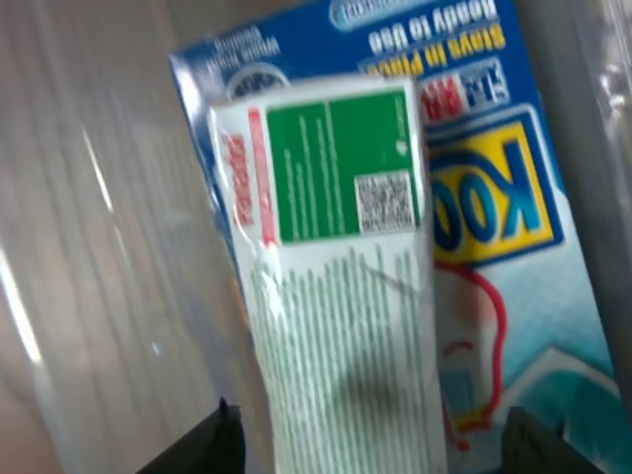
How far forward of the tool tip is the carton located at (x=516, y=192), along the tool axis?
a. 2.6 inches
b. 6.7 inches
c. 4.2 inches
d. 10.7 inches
a.
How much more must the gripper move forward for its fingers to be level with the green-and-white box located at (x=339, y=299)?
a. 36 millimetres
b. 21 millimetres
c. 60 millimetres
a.
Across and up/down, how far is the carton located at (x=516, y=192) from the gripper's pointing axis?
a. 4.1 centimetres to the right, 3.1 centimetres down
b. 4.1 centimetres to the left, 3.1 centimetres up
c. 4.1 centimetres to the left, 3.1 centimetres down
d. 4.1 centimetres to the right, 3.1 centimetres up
d.
